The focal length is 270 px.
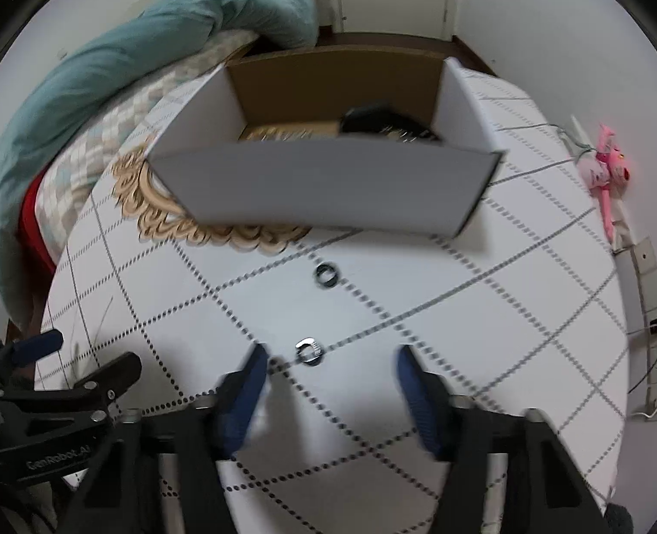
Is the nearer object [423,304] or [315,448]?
[315,448]

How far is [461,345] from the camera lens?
126 millimetres

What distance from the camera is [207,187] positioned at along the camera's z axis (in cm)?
13.5

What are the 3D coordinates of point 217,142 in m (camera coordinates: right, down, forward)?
(-0.086, -0.099, 0.179)

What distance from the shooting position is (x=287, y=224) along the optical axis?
165 millimetres

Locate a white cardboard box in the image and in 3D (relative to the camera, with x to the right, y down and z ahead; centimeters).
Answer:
(325, 191), at (-0.1, -3.8, 13.2)

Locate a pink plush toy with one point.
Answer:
[604,161]

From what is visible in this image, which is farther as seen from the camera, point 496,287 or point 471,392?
point 496,287

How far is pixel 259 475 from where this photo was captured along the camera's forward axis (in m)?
0.105

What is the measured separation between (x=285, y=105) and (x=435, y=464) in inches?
10.88

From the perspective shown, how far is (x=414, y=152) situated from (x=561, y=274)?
5.59 inches

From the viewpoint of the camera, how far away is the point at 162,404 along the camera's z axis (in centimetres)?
12.5

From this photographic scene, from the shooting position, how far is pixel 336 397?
122 millimetres

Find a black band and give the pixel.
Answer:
(377, 118)

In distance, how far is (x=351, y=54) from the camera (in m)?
0.150

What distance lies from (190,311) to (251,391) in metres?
0.085

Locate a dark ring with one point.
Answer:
[328,274]

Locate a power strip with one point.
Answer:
[653, 334]

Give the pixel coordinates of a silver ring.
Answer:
(309,350)

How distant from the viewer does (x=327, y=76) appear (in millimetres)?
170

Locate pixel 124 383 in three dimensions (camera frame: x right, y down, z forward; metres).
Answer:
(-0.112, 0.061, 0.102)

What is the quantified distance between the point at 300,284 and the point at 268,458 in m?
0.099
